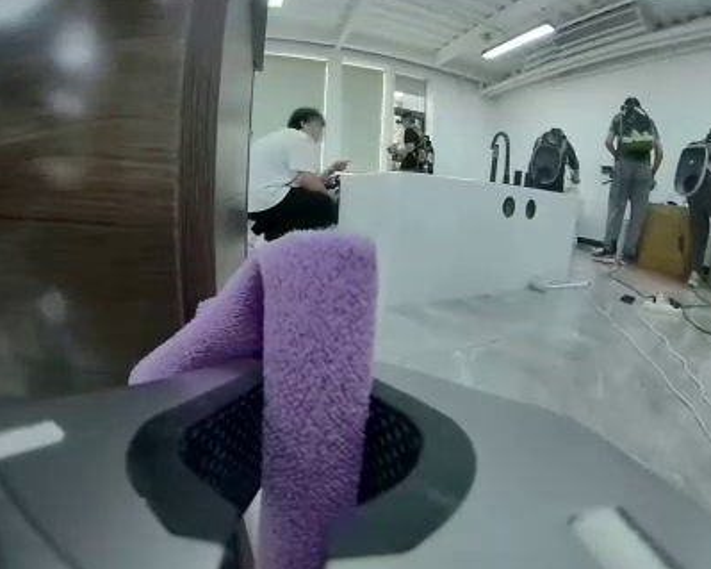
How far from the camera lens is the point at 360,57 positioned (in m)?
3.325

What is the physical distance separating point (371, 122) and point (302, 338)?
4.602 m

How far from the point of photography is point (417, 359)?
32.69 inches

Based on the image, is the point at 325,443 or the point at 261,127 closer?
the point at 325,443

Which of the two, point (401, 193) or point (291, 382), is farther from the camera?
point (401, 193)

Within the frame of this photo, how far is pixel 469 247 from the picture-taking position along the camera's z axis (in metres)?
1.268

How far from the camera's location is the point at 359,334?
0.080 m

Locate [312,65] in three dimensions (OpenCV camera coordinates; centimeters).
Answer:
(-55.0, -328.0, 317.5)

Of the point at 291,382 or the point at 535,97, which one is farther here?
the point at 535,97

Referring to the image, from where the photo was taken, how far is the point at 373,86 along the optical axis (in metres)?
3.620

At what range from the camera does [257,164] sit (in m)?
1.404

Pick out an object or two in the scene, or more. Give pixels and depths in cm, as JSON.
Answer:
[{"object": "cloth", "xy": [302, 386], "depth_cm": 8.0}]

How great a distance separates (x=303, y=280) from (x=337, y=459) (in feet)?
0.207

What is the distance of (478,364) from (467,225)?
66.3 cm

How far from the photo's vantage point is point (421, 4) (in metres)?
2.218

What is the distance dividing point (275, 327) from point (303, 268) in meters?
0.020

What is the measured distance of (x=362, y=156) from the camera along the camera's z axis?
404.5 cm

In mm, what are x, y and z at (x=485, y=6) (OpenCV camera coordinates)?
(1792, -3184, 2091)
